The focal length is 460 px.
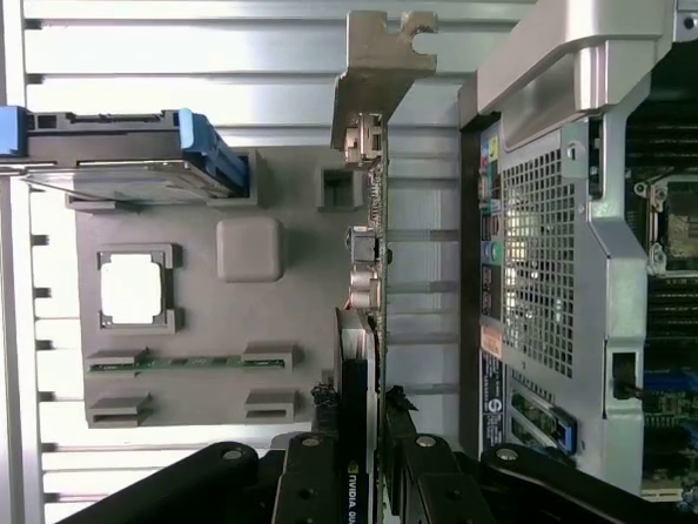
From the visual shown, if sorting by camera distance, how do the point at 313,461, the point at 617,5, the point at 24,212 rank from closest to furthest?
1. the point at 313,461
2. the point at 617,5
3. the point at 24,212

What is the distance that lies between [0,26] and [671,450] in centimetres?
59.4

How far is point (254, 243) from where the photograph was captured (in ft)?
0.674

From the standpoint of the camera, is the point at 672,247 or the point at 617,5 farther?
the point at 672,247

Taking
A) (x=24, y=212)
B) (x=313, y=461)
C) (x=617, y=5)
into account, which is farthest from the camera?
(x=24, y=212)

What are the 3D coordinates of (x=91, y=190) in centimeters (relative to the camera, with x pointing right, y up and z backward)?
(-14.8, 4.1, -26.1)

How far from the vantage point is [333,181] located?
322mm

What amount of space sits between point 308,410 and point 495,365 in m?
0.144

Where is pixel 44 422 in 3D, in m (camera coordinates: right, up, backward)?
(-0.234, -0.123, -0.346)

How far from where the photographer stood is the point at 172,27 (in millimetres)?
342

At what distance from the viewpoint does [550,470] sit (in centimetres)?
9.5

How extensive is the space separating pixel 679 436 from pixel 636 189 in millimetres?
190

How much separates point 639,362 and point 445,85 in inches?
9.57

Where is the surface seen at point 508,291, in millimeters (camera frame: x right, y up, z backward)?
(101, -19, -295)

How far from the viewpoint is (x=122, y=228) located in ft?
1.106

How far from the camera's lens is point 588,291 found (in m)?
0.204

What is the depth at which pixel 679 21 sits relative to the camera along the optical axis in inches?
7.51

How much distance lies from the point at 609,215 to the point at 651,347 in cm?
20.0

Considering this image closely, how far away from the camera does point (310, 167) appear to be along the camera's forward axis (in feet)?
1.130

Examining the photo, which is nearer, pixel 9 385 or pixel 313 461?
pixel 313 461

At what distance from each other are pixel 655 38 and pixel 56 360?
415mm

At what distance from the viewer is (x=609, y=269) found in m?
0.190
